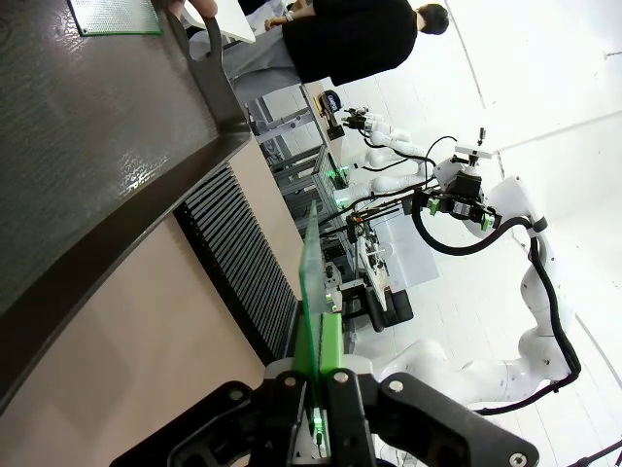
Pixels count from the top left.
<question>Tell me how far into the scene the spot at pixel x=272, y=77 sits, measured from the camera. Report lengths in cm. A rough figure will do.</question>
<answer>146 centimeters</answer>
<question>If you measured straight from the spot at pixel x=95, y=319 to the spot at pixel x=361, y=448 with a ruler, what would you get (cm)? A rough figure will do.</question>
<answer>27 centimeters</answer>
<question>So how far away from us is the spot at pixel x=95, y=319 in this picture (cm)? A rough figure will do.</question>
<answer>25 centimeters</answer>
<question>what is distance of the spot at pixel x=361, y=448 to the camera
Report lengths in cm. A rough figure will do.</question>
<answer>7 centimeters</answer>
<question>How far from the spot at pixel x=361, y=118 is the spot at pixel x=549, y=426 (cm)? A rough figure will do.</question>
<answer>270 centimeters</answer>
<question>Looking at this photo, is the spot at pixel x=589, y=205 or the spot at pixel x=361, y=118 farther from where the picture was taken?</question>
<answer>The spot at pixel x=589, y=205</answer>
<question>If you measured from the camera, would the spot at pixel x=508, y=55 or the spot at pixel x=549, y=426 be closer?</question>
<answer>The spot at pixel x=549, y=426</answer>
